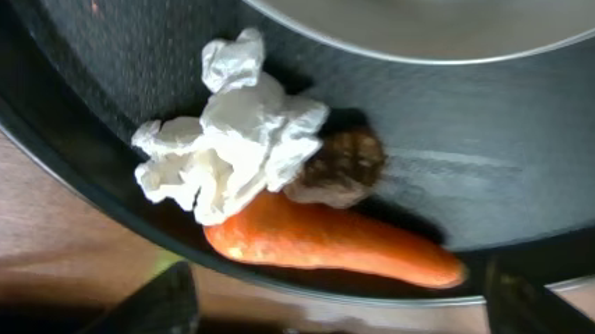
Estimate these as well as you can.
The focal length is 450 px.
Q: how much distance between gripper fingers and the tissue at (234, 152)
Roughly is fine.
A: Approx. 7 cm.
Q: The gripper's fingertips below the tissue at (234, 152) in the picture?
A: Yes.
